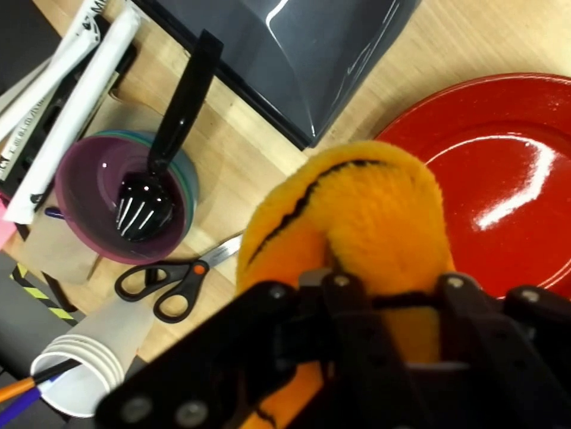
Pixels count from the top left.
1. From the camera, how far is point (345, 221)? Tell me briefly.
The depth is 6.2 inches.
2. What distance is the scissors seen at (197, 270) from the camera at? Tell me briefly.
Approximately 17.7 inches.
3. Does the red plate seen at (545, 203) lie beyond 30 inches of the camera?
no
4. I'd like to know the distance between the red plate seen at (545, 203) and the scissors seen at (197, 270). Tell me briefly.
My estimate is 12.9 inches.
5. Range to point (185, 268)? Tell me briefly.
Somewhere near 17.8 inches.
6. Can you tell if point (257, 199) is more than 8.4 inches away from the camera?
yes
7. Which sits further from the lens, point (547, 247) or point (56, 326)? Tell me briefly.
Point (56, 326), I'd say.
